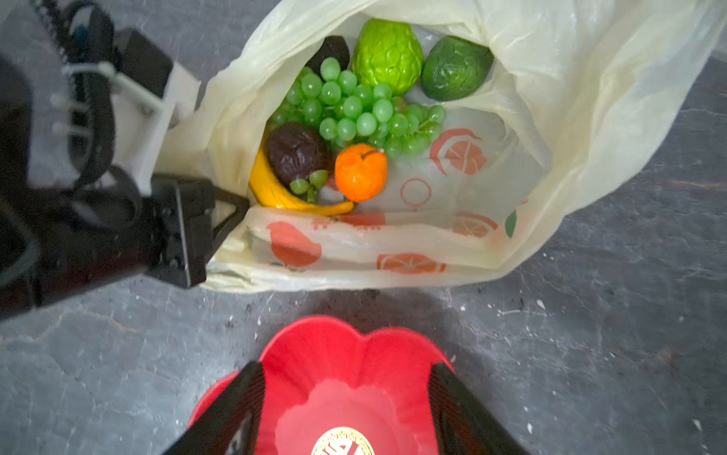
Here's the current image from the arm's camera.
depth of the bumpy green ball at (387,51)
24.2 cm
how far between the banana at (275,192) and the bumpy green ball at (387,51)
16.5 cm
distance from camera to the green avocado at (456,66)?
25.4 cm
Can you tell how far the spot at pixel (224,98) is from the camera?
20.2 cm
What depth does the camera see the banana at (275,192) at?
24.8 cm
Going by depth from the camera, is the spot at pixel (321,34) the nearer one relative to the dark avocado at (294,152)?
yes
